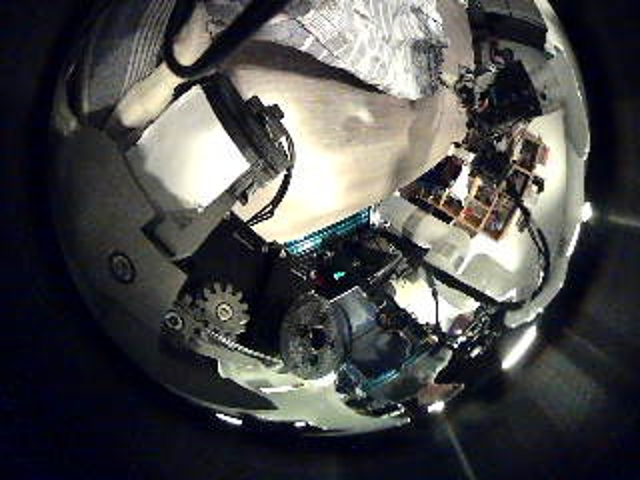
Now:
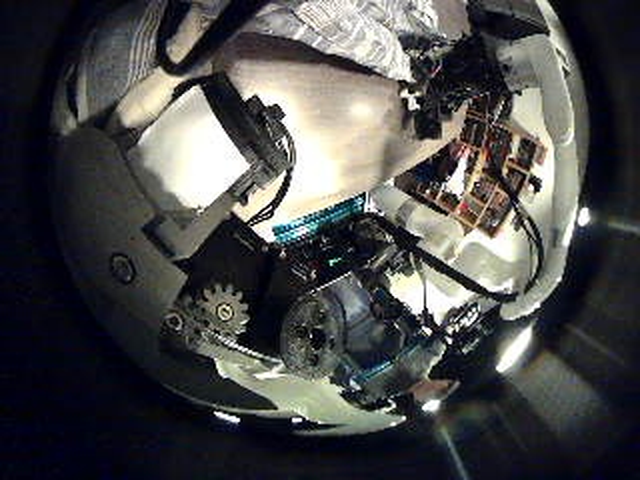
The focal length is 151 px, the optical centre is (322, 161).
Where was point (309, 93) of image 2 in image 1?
[313, 106]
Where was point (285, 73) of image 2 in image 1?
[289, 84]
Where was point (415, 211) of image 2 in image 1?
[421, 221]
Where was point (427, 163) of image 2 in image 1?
[431, 171]
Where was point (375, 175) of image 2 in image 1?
[380, 187]
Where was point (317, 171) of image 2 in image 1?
[322, 187]
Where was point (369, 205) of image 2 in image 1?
[374, 217]
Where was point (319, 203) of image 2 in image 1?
[325, 219]
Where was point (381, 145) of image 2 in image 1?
[386, 158]
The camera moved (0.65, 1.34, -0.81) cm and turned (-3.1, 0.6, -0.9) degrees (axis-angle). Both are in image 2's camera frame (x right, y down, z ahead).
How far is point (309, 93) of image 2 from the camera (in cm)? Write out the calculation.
Match in image 1: (313, 106)
Lens distortion: small
With the camera's turn undone = (313, 106) rotated by (3.1, -0.6, 0.9) degrees = (312, 96)
Disparity in x = 312 − 309 = 3 px, too small to triangulate
Depth ≈ 20.7 cm
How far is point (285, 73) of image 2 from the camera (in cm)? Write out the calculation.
Match in image 1: (289, 84)
Lens distortion: too large to triangulate
Depth ≈ 18.1 cm
